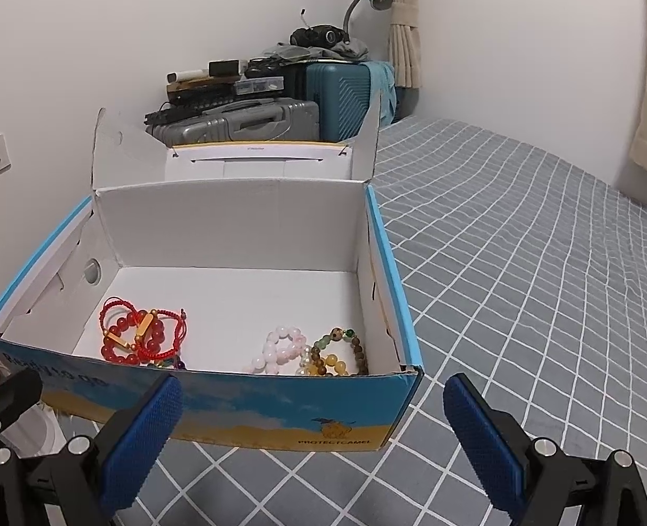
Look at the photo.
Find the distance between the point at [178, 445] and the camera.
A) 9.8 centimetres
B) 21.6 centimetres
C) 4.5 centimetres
B)
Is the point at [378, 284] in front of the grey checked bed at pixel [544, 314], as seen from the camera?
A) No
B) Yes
B)
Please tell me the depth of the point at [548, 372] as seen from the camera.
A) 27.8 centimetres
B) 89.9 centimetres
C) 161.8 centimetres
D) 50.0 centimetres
A)
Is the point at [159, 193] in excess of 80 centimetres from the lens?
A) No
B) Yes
A)
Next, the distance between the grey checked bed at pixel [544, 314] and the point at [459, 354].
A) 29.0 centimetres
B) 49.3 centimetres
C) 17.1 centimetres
C)
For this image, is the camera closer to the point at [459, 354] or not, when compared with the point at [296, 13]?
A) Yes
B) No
A)
